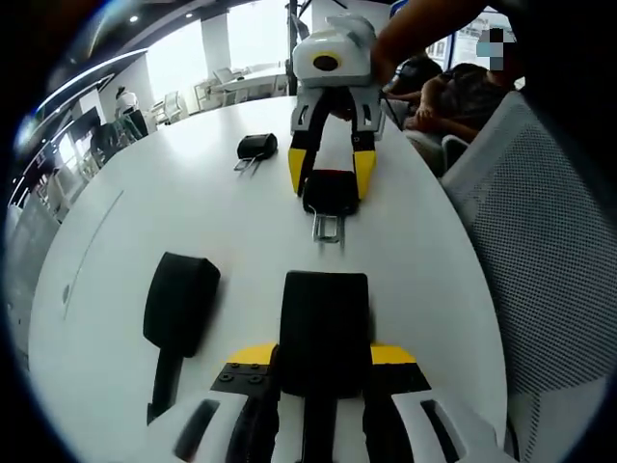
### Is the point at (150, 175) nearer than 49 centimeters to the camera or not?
Yep.

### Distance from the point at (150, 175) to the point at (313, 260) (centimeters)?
My estimate is 37.0 centimeters.

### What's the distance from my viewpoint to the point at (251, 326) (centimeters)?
13.1 centimeters, roughly.

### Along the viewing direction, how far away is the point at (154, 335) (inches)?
Close to 4.0 inches.

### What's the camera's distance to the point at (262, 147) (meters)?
Estimated at 0.243 meters.

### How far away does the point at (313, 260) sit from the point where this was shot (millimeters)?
The point at (313, 260) sits about 163 millimeters away.

